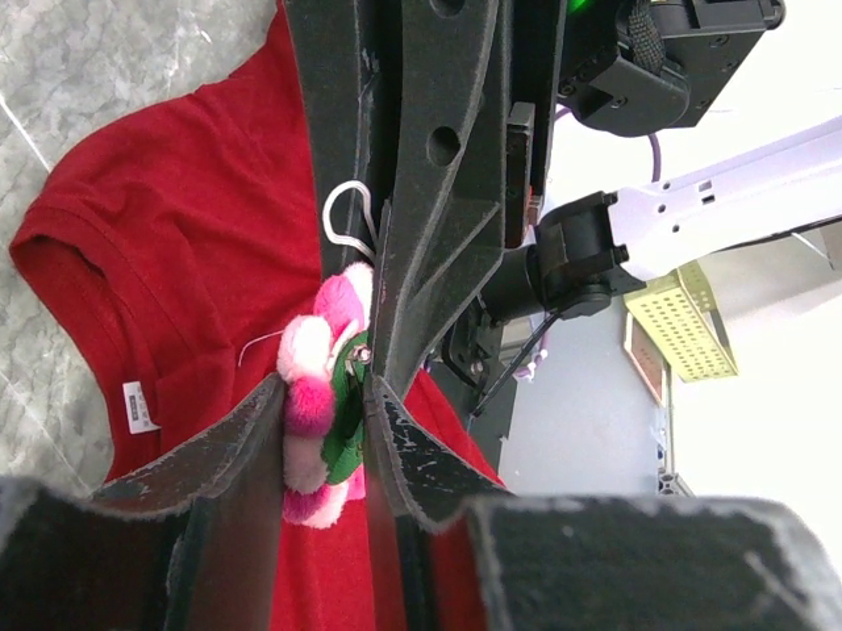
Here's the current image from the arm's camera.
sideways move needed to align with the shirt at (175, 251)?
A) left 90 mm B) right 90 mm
A
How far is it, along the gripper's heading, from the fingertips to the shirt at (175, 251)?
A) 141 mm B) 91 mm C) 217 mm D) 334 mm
A
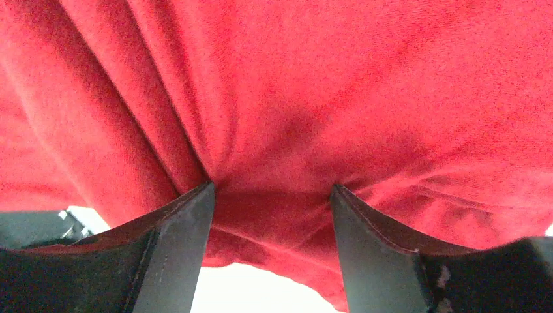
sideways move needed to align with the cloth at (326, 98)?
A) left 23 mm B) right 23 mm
B
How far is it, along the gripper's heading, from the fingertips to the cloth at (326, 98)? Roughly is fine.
6 mm
